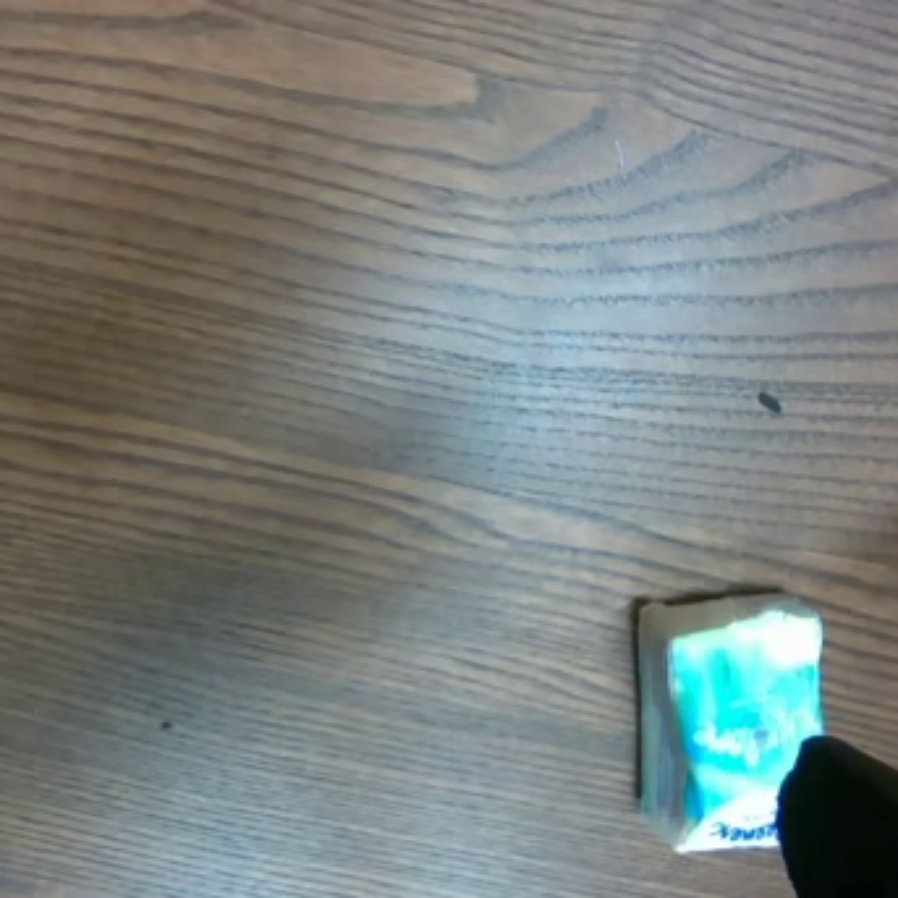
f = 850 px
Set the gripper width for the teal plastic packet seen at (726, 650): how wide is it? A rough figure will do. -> 5 centimeters.
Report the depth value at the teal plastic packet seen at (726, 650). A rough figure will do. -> 25 centimeters.
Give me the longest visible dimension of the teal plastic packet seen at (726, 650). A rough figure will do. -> 7 centimeters.
